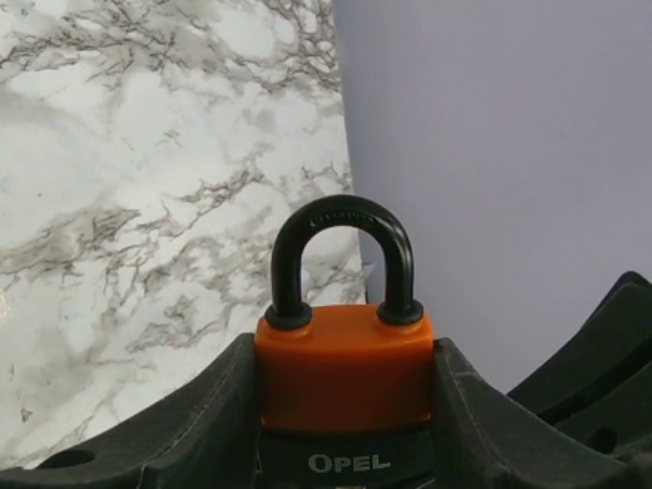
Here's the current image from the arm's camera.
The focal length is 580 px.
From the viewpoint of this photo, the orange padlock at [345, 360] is 131 mm away.
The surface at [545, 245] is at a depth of 627 mm.
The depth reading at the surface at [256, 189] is 544 mm.
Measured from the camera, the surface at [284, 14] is 566 mm away.
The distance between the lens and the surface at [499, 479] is 63 mm.
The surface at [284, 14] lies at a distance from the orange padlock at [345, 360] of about 500 mm.
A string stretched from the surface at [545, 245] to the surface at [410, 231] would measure 163 mm.
